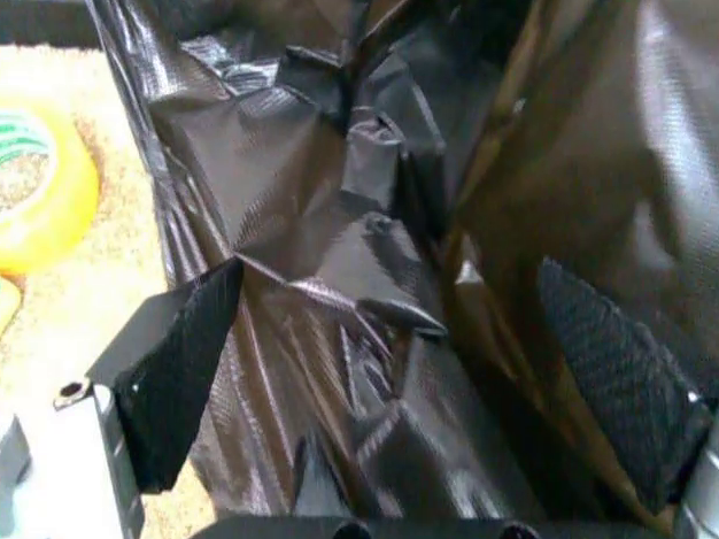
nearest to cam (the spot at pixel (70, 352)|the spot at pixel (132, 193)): The spot at pixel (70, 352)
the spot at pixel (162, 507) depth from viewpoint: 30 cm
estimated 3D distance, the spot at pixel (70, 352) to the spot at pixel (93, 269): 6 cm
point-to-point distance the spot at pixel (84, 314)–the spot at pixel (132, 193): 10 cm
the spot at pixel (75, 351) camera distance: 32 cm
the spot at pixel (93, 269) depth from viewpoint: 34 cm
